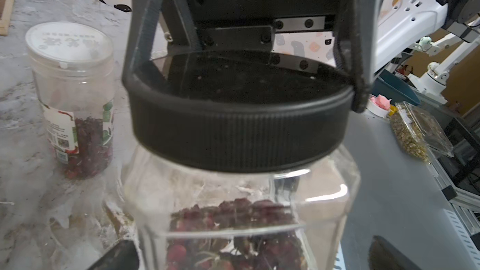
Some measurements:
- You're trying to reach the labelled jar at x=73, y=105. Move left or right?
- Left
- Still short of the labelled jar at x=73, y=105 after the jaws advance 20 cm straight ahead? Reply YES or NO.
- NO
